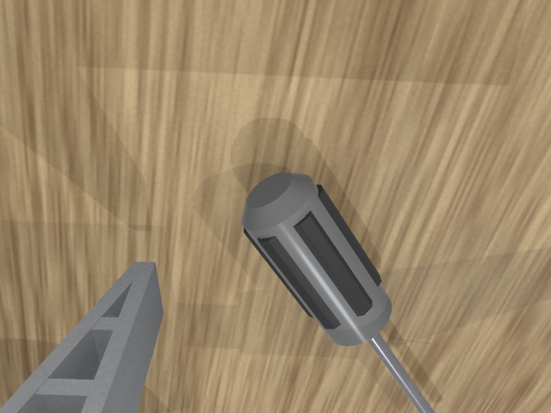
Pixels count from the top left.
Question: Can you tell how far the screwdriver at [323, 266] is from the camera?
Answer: About 11.3 centimeters.

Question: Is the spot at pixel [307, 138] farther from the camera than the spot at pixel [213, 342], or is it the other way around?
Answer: The spot at pixel [213, 342].

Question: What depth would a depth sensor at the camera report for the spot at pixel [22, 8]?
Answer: About 10.5 centimeters.

